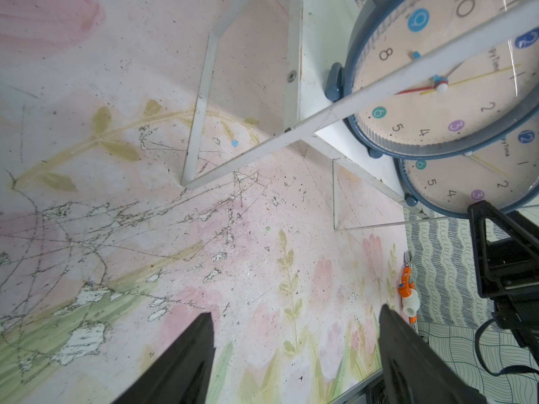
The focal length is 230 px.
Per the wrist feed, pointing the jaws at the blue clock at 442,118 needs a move up.
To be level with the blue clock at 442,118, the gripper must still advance 10.9 centimeters.
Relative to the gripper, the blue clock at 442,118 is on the right.
